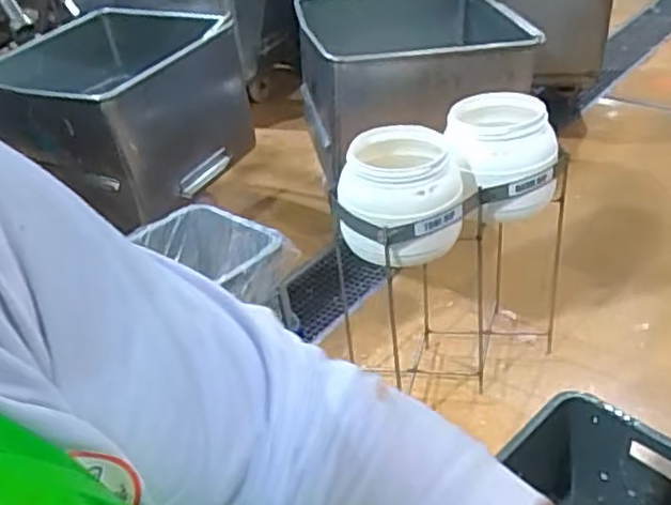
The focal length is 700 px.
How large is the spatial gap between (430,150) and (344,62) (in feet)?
2.061

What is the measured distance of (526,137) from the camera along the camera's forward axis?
4.980 ft

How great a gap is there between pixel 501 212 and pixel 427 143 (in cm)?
22.5

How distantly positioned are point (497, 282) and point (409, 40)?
110.5cm

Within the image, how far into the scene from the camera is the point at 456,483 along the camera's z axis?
314mm

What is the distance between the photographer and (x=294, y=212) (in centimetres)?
265.6

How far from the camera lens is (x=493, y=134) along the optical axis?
1.540m

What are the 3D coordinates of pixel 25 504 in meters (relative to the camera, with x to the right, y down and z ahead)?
(-0.082, 0.067, 0.186)

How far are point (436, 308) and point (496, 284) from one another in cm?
19.3

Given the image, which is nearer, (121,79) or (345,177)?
(345,177)

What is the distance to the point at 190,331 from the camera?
0.282 meters

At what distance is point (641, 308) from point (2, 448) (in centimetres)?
210.8

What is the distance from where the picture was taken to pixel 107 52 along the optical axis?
2.695m

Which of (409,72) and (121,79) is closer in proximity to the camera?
(409,72)

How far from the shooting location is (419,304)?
215.5 centimetres

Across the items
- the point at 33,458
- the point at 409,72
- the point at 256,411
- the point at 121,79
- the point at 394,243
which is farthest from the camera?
the point at 121,79

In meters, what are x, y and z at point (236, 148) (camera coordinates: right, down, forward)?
(-0.356, -0.376, 2.533)

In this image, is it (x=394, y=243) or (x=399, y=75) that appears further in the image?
(x=399, y=75)

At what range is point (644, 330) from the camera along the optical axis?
197.3 cm

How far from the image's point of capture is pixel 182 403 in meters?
0.263

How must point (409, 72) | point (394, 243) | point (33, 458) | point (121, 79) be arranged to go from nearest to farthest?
point (33, 458) < point (394, 243) < point (409, 72) < point (121, 79)

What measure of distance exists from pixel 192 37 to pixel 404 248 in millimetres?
1423

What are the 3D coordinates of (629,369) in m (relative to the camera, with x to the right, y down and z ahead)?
(0.775, 0.308, 1.851)
